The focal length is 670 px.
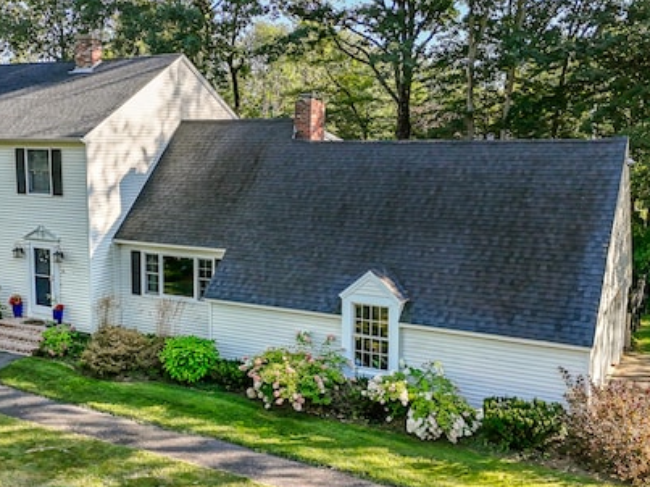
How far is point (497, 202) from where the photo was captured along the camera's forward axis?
50.6 ft

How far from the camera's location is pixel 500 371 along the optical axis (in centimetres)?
1353

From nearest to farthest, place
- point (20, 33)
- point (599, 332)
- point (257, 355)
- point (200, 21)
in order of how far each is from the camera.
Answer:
point (599, 332) → point (257, 355) → point (200, 21) → point (20, 33)

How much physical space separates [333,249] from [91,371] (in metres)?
6.50

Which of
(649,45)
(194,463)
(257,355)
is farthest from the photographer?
(649,45)

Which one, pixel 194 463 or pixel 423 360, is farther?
pixel 423 360

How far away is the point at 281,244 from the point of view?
16564mm

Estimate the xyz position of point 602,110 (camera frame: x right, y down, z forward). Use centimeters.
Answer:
(1015, -489, 2587)

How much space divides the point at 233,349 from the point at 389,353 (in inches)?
160

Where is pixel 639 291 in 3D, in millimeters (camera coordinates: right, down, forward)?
(9669, 1481, 21746)

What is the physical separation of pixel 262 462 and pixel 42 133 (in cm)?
1137

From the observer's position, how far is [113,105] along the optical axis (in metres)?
18.7

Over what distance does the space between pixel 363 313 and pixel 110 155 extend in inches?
340

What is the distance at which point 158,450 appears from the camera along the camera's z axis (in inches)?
464

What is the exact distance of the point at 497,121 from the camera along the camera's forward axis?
29.9 meters

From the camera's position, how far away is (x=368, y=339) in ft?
48.0

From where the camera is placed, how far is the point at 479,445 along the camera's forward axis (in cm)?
1255

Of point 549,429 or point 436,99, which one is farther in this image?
point 436,99

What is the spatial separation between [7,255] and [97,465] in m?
10.3

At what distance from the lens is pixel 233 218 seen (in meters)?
17.8

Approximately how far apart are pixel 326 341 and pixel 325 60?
23.4 meters

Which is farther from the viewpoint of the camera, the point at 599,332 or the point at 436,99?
the point at 436,99

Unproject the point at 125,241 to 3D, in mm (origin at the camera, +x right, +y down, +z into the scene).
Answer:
(-5568, -68, 18333)
